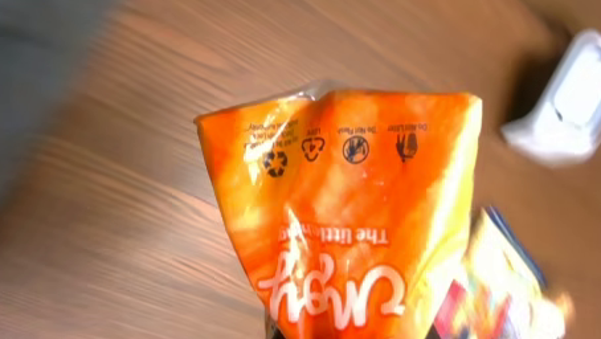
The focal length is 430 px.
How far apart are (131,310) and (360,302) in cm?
35.2

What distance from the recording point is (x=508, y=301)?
440mm

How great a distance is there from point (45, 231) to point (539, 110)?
18.76 inches

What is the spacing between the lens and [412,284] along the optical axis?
0.066 meters

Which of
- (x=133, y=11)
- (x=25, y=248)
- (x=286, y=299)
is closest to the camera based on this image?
(x=286, y=299)

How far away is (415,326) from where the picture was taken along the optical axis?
65 millimetres

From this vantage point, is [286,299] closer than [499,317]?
Yes

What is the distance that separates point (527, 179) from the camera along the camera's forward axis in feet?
1.684

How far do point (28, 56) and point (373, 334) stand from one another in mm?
367

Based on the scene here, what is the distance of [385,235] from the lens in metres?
0.069

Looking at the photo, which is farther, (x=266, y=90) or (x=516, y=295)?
(x=516, y=295)

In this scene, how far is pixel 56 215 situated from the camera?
353 mm

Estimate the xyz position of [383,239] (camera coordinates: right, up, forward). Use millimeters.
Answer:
(14, -11, 69)

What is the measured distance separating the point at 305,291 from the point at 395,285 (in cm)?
1.5

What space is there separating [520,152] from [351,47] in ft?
0.832

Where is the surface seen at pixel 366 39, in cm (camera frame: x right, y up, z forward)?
(6.8, 13.2, 44.0)

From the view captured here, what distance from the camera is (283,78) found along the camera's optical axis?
41.3cm

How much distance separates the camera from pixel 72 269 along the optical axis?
1.168 ft

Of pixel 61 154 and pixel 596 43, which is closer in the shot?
pixel 61 154

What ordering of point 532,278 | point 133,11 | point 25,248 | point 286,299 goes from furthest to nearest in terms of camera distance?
point 532,278, point 133,11, point 25,248, point 286,299

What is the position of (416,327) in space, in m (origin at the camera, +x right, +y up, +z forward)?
(0.018, -0.025, 0.065)

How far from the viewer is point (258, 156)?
3.25 inches

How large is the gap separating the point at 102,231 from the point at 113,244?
1.4 centimetres
